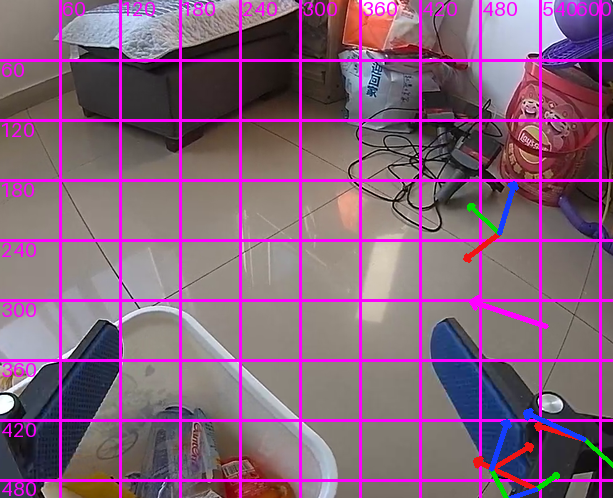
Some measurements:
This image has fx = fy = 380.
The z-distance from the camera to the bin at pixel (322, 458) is 22 cm.
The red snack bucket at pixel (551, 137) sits 77 cm from the camera.
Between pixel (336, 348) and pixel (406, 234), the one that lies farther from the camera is pixel (406, 234).
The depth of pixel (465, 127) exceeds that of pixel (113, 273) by 29 cm.
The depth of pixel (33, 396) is 6 cm.
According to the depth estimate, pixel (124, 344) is 29 cm from the camera.
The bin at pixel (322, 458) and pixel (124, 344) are 19 cm apart.
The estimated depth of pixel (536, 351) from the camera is 58 cm.
